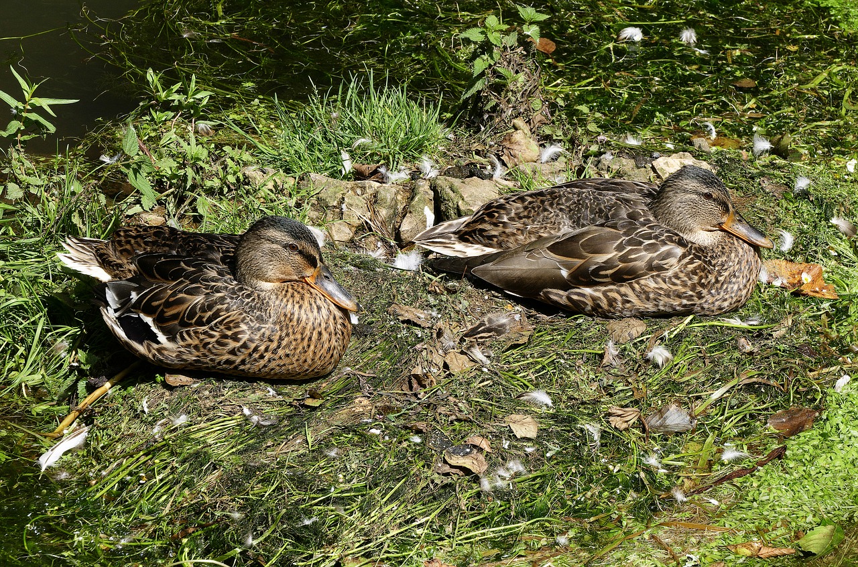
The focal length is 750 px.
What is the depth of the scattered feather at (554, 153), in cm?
561.3
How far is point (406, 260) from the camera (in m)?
4.875
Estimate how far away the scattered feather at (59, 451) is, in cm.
393.4
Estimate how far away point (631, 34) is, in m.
6.742
